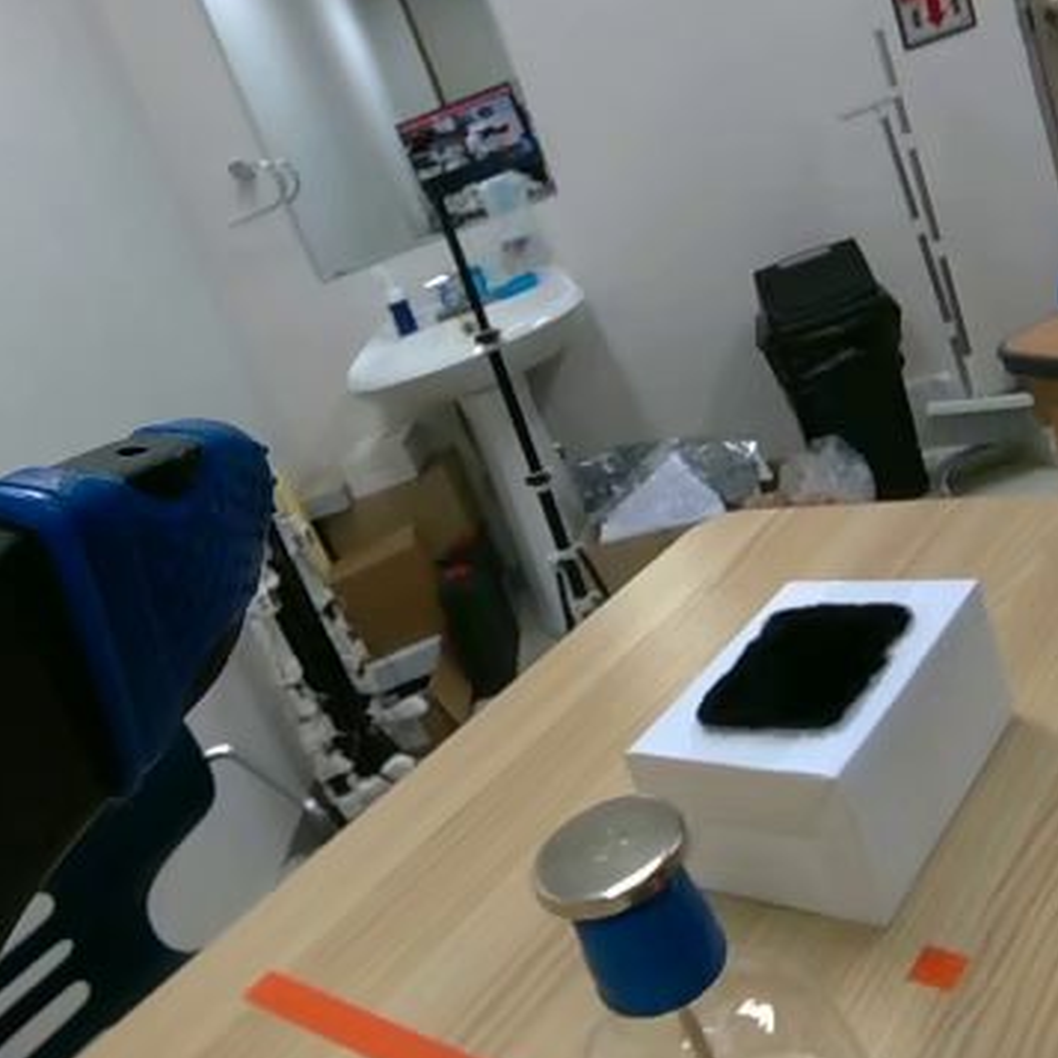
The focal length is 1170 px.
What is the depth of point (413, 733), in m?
2.312
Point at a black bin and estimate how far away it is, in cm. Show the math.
Location: (828, 318)
Endpoints: (783, 385), (902, 365)
Size in pixels = √((902 − 783)² + (385 − 365)²) = 121 px
Real size ≈ 26.0 cm
Depth = focal length × real size / size in pixels = 1170 × 26.0 / 121 = 251.4 cm
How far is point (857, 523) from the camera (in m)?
0.869
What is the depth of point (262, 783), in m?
2.049
